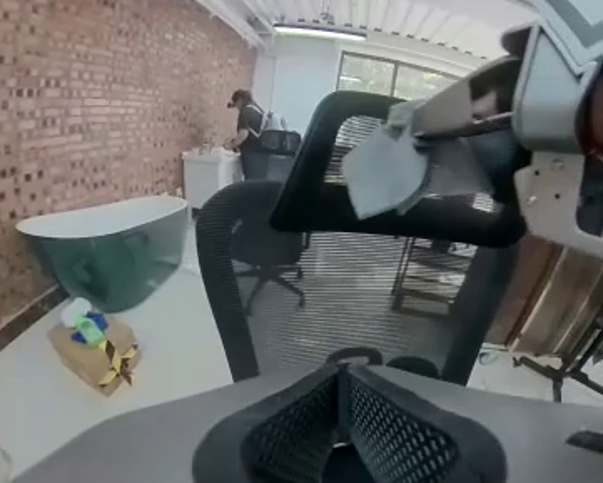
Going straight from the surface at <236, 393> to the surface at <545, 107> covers 175 mm.
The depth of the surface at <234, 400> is 76 mm.
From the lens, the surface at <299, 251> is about 290 mm away.
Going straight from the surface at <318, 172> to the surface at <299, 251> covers 92 mm.
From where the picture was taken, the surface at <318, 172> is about 249 mm away.
